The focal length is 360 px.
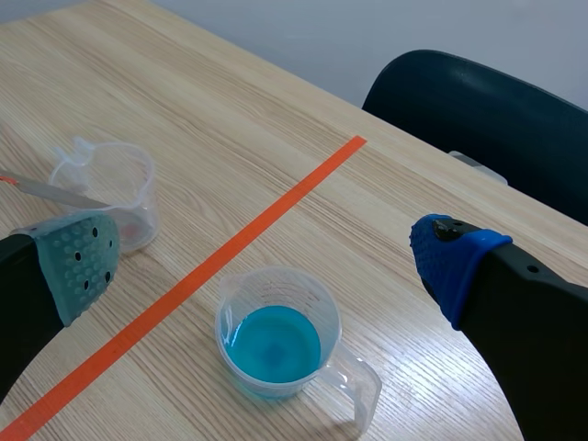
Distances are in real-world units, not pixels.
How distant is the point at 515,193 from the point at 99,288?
53.8 centimetres

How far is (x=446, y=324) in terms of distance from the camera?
0.37 meters

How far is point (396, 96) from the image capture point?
617 mm

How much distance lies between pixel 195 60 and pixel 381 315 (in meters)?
0.54

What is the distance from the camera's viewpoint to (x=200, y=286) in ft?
1.22

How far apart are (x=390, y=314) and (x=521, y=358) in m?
0.31

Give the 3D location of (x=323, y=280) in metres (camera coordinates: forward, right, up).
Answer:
(0.388, 0.026, -0.067)

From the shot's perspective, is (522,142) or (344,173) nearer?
(344,173)

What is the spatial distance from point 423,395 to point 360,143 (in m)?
0.34

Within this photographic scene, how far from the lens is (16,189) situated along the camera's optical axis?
42.5cm

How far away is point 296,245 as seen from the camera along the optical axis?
16.25 inches

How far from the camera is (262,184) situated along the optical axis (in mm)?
468

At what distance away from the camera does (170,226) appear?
413mm

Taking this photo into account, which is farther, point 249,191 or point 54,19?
point 54,19

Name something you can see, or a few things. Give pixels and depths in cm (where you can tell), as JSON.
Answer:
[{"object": "blue cup", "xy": [274, 343], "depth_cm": 33.0}, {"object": "stick", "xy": [46, 190], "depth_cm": 32.8}, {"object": "clear cup", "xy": [108, 188]}]

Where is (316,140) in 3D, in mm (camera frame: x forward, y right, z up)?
(532, 25, 116)

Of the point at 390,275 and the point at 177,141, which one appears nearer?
the point at 390,275

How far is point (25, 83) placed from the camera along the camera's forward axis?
1.812 feet
